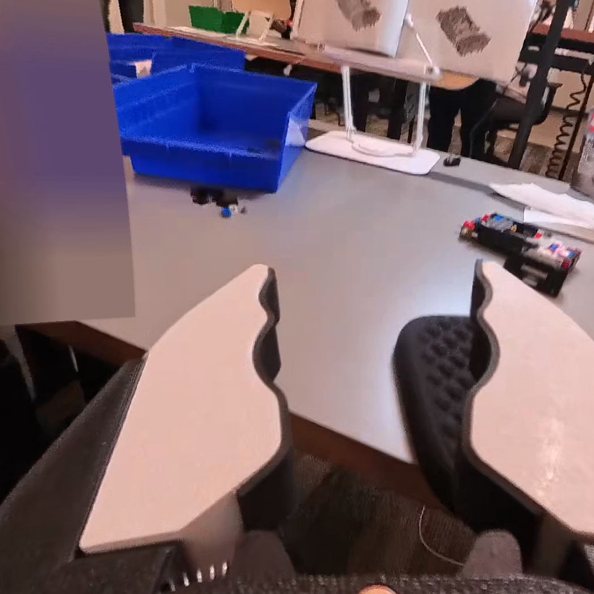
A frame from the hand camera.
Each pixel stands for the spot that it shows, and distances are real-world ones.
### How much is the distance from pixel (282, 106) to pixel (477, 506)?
It comes to 834 millimetres.

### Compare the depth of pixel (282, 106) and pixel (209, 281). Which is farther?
I think pixel (282, 106).

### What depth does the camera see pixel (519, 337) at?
90 millimetres or so.

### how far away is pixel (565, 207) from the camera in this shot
The camera is 611 millimetres from pixel (565, 207).

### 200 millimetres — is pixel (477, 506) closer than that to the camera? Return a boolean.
true

